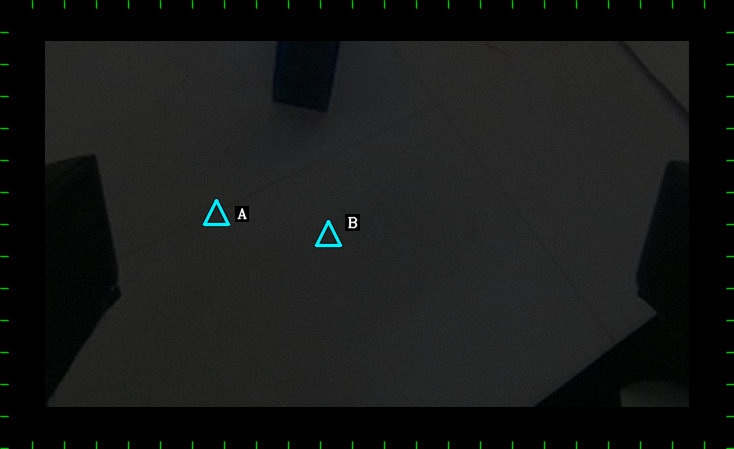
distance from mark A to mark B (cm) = 3.7
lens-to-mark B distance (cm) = 18.4
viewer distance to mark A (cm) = 17.9
